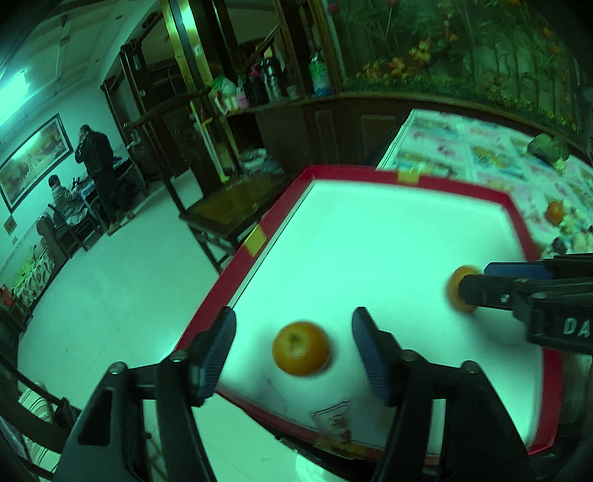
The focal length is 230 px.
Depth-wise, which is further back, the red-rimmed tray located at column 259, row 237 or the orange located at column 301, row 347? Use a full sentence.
Of the two, the red-rimmed tray located at column 259, row 237 and the orange located at column 301, row 347, the farther is the red-rimmed tray.

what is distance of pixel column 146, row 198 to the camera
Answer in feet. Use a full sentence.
In camera coordinates, pixel column 146, row 198 has a depth of 9.4 ft.

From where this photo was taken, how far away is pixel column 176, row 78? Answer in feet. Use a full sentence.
The distance from the camera to pixel column 176, row 78 is 10.3 ft.

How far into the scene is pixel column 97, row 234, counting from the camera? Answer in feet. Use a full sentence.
Along the camera's viewing axis, pixel column 97, row 234 is 8.3 ft out.

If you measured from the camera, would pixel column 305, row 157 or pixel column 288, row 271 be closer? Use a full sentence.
Of pixel column 305, row 157 and pixel column 288, row 271, the shallower in depth is pixel column 288, row 271.

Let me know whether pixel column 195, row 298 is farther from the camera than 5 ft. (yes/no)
No.

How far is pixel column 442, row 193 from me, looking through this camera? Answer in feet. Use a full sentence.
From the lens, pixel column 442, row 193 is about 0.7 ft away.

